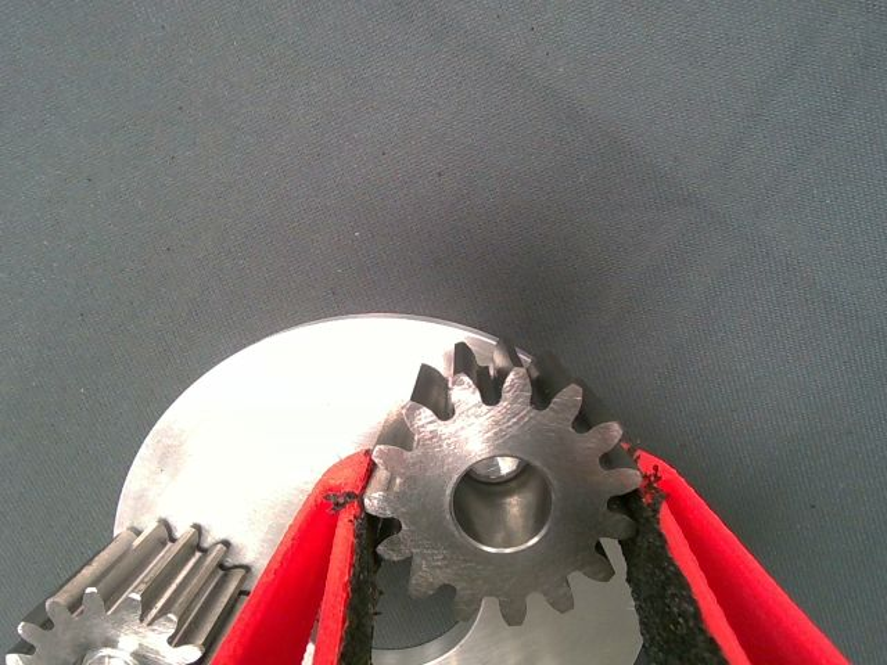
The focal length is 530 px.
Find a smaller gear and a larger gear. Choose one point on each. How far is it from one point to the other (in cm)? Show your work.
Smaller gear: at (148, 603), depth: about 10.7 cm
Larger gear: at (496, 488), depth: about 8.8 cm
Difference in the image plane: about 7.5 cm
Depth difference = 10.7 - 8.8 = 1.9 cm
Total distance = sqrt(difference in the image plane^2 + depth difference^2) = sqrt(7.5^2 + 1.9^2) = 7.7 cm
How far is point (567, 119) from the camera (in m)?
0.118
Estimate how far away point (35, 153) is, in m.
0.118
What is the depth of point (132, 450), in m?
0.131
